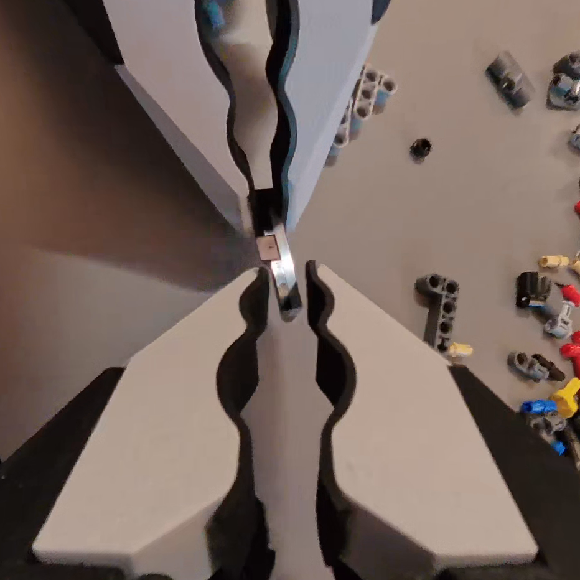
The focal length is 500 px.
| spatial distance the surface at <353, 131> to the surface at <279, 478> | 133 millimeters |
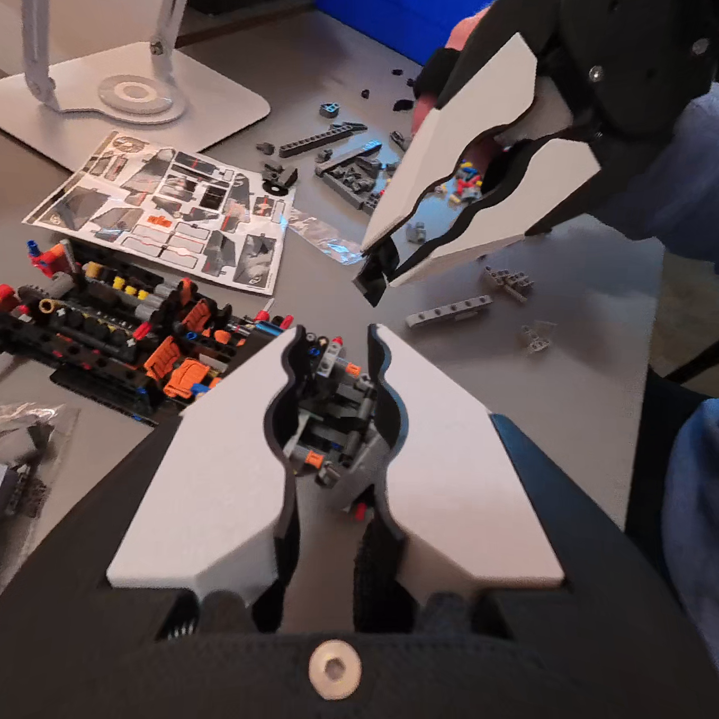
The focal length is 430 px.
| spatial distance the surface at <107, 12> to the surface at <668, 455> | 762 millimeters |
